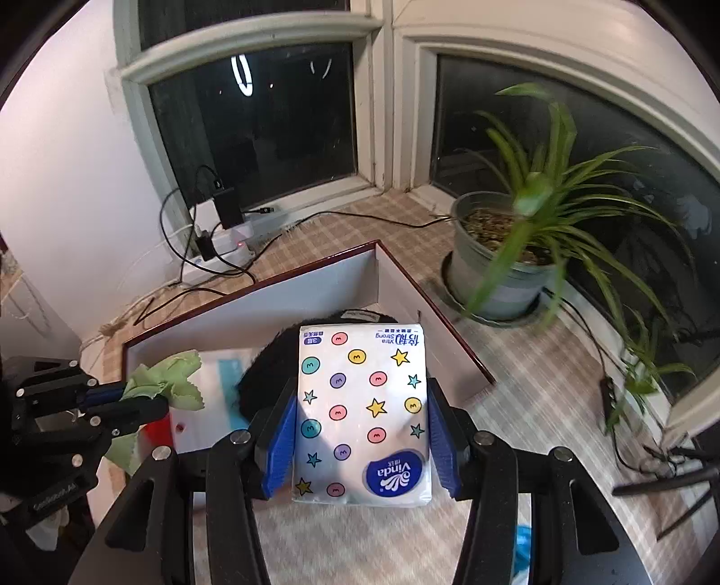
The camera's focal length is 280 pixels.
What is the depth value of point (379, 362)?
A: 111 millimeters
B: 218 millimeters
A: 111 millimeters
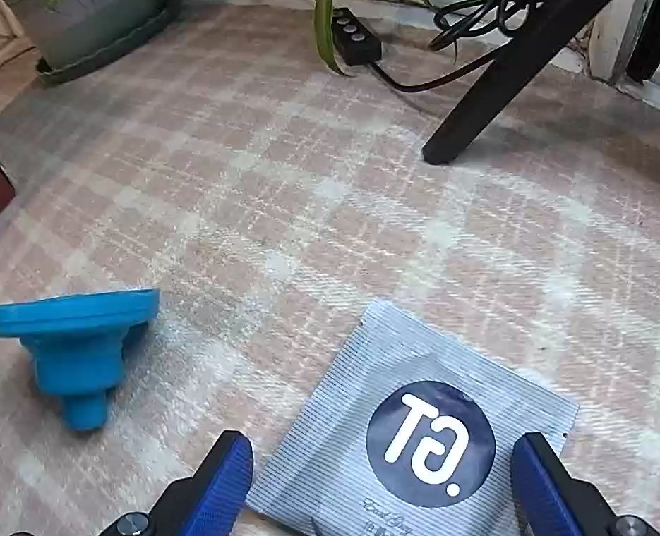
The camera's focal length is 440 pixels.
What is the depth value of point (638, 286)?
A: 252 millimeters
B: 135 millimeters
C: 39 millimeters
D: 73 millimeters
B: 135 millimeters
